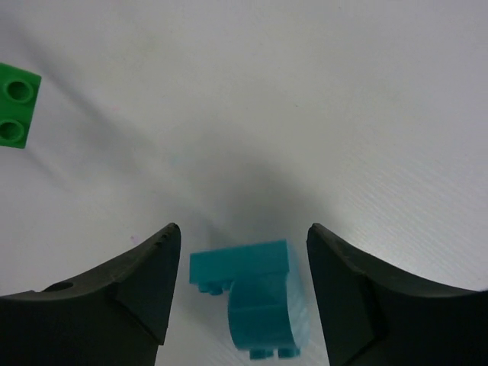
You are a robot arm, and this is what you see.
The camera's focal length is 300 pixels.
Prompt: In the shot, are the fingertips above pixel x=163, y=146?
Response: No.

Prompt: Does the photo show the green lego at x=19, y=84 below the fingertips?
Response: No.

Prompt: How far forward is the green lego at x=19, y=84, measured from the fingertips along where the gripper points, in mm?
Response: About 25 mm.

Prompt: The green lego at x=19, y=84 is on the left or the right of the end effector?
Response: Left.

